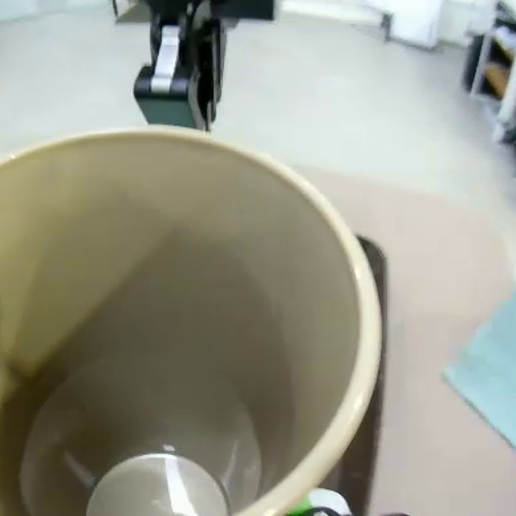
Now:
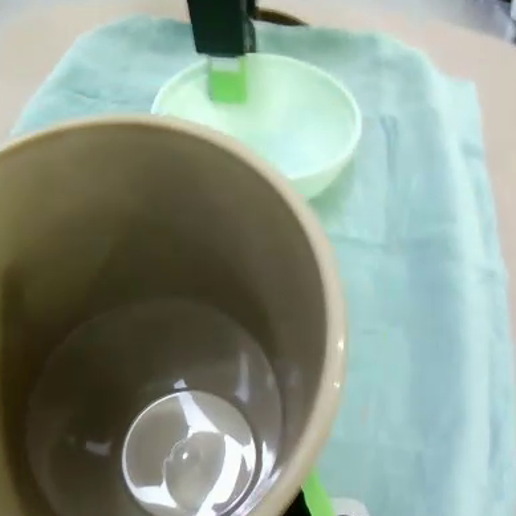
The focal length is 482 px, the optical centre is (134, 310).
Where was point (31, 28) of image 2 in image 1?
hidden
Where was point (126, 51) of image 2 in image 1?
hidden
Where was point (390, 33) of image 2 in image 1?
[360, 206]
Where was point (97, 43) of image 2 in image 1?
hidden
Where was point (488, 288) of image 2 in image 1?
[399, 483]
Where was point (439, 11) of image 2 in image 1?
[430, 111]
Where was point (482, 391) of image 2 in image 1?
out of view
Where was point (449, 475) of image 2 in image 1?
out of view
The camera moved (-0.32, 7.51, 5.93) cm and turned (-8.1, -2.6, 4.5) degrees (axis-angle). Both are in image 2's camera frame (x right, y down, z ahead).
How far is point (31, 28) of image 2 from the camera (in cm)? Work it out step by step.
In image 1: hidden, so can't triangulate
Depth by eye ≈ 46.1 cm
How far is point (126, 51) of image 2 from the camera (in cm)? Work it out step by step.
In image 1: hidden, so can't triangulate
Depth by eye ≈ 36.7 cm
